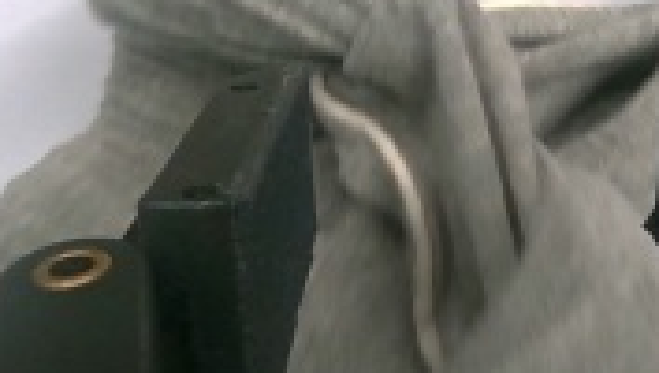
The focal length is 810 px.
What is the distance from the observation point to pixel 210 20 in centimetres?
17.0

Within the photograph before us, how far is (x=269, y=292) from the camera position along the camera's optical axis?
0.09 metres

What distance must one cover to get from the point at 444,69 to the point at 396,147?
1.9 cm

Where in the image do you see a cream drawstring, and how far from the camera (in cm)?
(422, 251), 16.3 cm

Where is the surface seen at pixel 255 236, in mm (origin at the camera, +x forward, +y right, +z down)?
(83, -7, 5)

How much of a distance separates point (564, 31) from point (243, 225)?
12.5 cm

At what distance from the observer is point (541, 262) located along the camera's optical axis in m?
0.15

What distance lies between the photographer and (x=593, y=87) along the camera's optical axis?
18.4 cm

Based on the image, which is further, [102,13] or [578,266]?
[102,13]

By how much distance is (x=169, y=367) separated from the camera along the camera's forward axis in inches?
3.21

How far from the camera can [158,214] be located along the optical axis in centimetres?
8.0

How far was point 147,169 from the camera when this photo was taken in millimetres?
181

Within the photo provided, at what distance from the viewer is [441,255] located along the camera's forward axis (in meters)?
0.16

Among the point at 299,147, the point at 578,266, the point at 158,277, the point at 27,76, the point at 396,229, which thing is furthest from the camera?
the point at 27,76

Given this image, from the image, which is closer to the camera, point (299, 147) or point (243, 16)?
point (299, 147)

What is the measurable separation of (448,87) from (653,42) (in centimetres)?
6.3

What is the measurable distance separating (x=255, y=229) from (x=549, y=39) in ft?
0.39

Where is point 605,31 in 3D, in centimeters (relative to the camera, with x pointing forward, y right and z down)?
(18.1, 6.4, -3.6)
